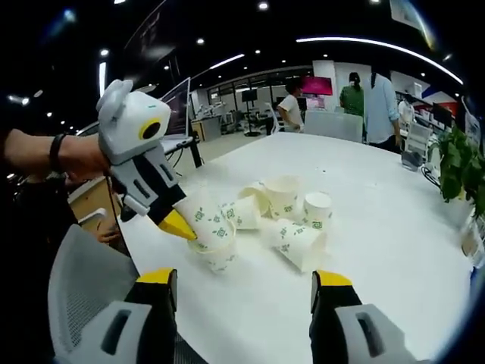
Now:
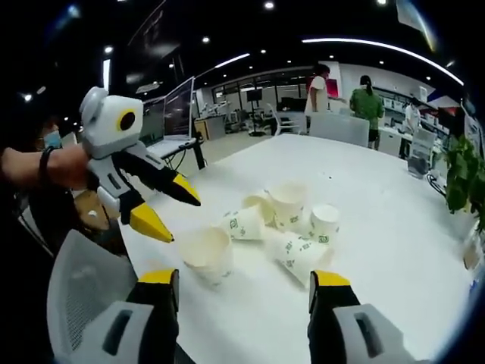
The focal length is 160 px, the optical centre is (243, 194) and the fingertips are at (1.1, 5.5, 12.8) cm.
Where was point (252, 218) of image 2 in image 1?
[248, 209]
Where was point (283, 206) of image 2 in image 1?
[278, 195]
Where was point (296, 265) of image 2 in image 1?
[291, 250]
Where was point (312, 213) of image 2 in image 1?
[305, 200]
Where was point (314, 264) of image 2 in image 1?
[309, 249]
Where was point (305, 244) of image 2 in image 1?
[299, 229]
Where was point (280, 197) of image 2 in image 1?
[275, 187]
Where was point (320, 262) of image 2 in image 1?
[314, 246]
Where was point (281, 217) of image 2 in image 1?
[276, 206]
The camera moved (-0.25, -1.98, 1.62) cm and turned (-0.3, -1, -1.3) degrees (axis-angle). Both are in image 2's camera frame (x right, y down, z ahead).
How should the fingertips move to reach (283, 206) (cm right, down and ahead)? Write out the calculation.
Same point in image 1: (278, 195)
Lens distortion: too large to triangulate
Estimated depth ~ 29.3 cm
Right of the camera ~ 7.7 cm
Down from the camera ~ 2.3 cm
Offset = (right, down, depth) - fingertips = (7.7, 2.3, 29.3) - (1.1, 5.5, 12.8) = (6.6, -3.2, 16.5) cm
Is that point where the fingertips would close? no
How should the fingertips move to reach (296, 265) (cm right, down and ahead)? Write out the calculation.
Same point in image 1: (291, 250)
Lens distortion: too large to triangulate
Estimated depth ~ 21.1 cm
Right of the camera ~ 8.0 cm
Down from the camera ~ 10.5 cm
Offset = (right, down, depth) - fingertips = (8.0, 10.5, 21.1) - (1.1, 5.5, 12.8) = (6.9, 5.0, 8.3) cm
Is that point where the fingertips would close? no
